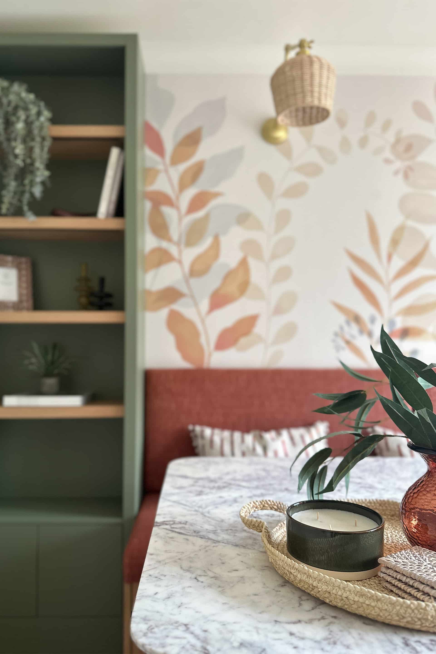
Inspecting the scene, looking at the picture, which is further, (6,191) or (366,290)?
(366,290)

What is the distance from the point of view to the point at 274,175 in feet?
7.54

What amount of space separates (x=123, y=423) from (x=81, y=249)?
82 centimetres

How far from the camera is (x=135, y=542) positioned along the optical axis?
1613 millimetres

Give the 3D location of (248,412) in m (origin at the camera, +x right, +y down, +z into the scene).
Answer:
(0.14, 0.38, 2.15)

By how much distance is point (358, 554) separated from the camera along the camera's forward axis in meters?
0.76

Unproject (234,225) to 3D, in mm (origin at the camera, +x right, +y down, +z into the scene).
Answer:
(77, -477, 2283)

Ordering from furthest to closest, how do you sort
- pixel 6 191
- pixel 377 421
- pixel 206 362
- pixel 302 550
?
1. pixel 206 362
2. pixel 6 191
3. pixel 377 421
4. pixel 302 550

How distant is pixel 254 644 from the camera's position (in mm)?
619

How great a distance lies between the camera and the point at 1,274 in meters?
2.02

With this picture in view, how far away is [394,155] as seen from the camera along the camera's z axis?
2.33 meters

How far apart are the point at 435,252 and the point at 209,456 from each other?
143 centimetres

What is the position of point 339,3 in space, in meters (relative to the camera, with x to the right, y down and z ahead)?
(0.49, -1.31, 1.97)

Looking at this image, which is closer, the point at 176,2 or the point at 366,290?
the point at 176,2

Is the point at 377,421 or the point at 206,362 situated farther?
the point at 206,362

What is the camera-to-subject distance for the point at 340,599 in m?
0.69

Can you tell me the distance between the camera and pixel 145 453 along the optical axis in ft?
7.00

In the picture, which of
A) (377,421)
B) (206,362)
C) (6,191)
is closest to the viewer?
(377,421)

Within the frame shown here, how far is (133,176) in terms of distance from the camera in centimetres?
193

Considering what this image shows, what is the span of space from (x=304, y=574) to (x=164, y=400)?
4.77 feet

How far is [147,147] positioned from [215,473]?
1.56 metres

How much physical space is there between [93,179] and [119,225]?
47 cm

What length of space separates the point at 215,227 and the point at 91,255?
59cm
